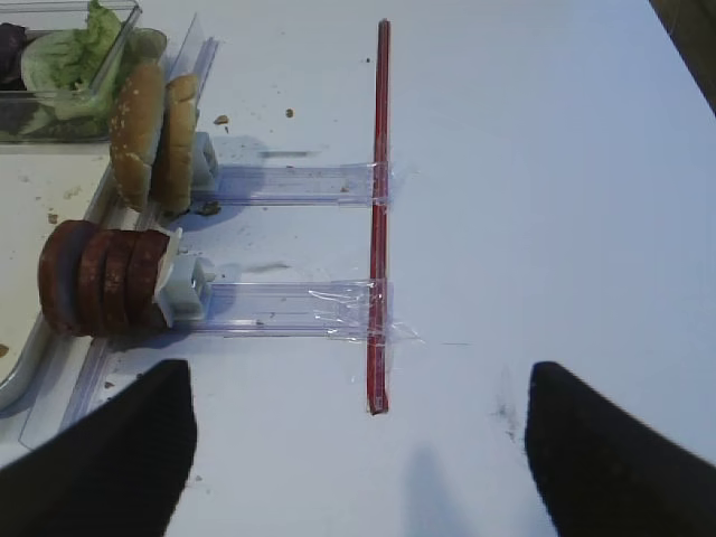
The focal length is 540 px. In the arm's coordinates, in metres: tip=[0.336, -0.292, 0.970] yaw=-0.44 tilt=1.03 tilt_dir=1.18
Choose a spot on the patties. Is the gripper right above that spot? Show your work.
Patties: pixel (101, 279)
Spot straight below the gripper: below the picture
Offset right in the picture ≈ -0.147 m
Offset up in the picture ≈ 0.119 m
Picture right, in the arm's axes = (cos(yaw), sin(yaw)) = (cos(-0.44), sin(-0.44)) = (0.905, -0.426)
Picture up, in the arm's axes = (-sin(yaw), cos(yaw)) = (0.426, 0.905)
Move = offset right × picture right + offset up × picture up = -0.147 × (0.905, -0.426) + 0.119 × (0.426, 0.905) = (-0.082, 0.170) m
Goal = tip + move = (0.336, -0.292) + (-0.082, 0.170) = (0.254, -0.122) m
Length of the move = √((-0.082)² + 0.170²) = 0.189 m
Lined up (within 0.02 m)? 0.189 ≥ 0.02, so no
